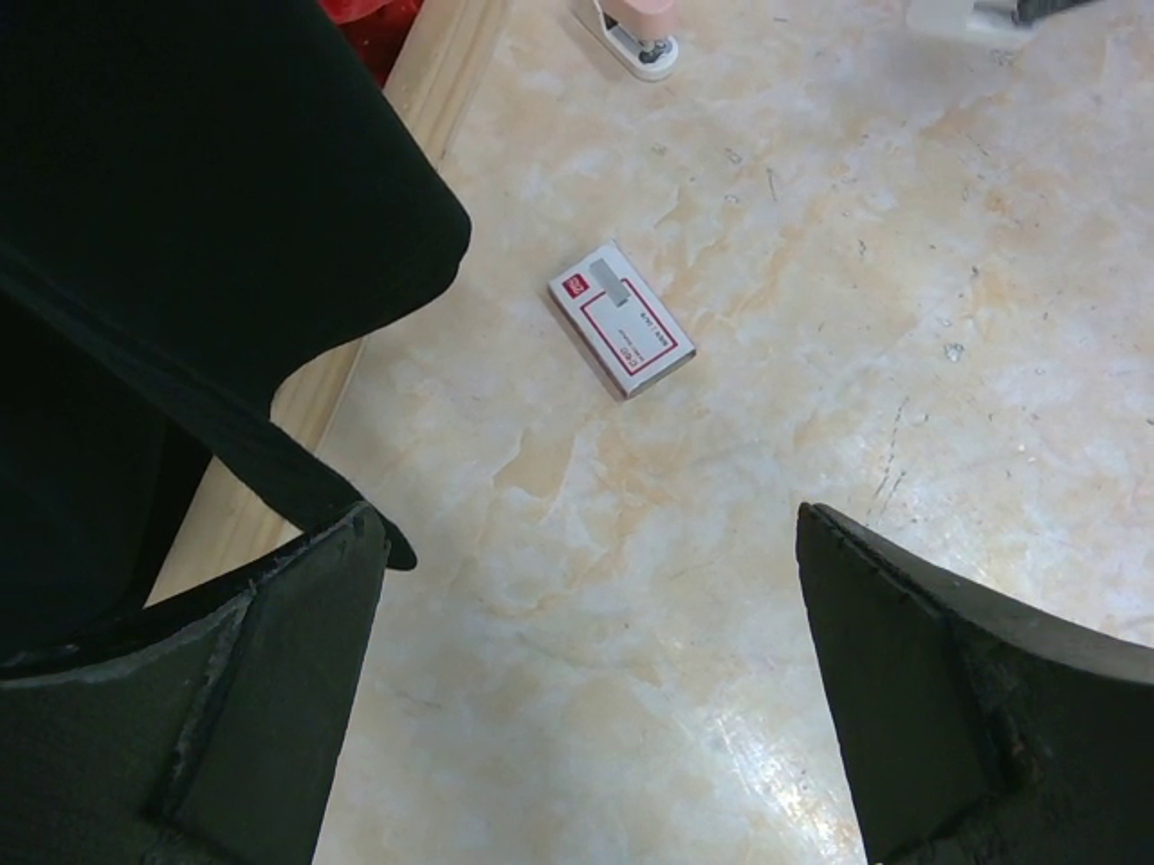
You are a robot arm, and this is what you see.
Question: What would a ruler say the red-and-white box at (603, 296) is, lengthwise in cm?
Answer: About 6.8 centimeters, I think.

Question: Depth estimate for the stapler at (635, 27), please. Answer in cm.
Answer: About 35.0 centimeters.

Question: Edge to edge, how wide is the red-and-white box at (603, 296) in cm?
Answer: Close to 3.8 centimeters.

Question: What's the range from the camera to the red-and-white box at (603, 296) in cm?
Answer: The camera is 33.1 centimeters from the red-and-white box at (603, 296).

